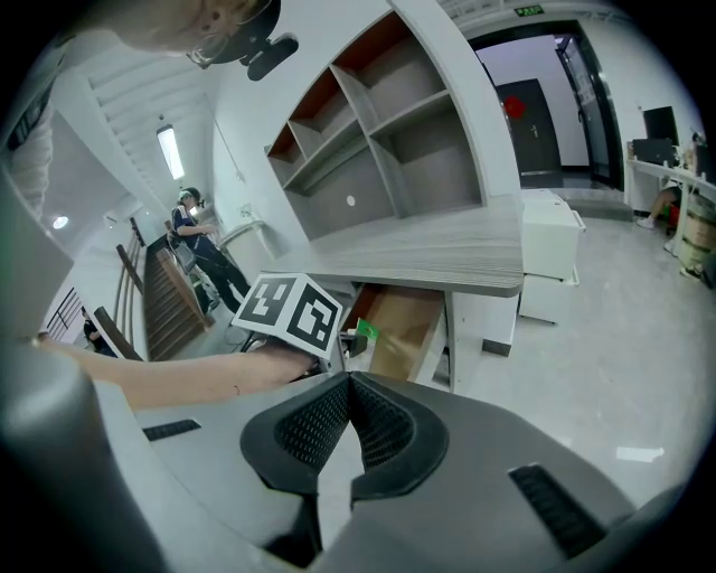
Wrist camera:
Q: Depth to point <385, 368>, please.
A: 29.0 cm
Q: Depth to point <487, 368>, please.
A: 64.0 cm
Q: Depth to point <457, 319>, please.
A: 24.6 cm
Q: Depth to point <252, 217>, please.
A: 158.8 cm
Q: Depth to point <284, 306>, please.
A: 13.8 cm
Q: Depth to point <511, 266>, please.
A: 13.2 cm
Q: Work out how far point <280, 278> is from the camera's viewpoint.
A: 16.3 cm
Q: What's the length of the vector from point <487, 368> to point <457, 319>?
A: 69.2 cm
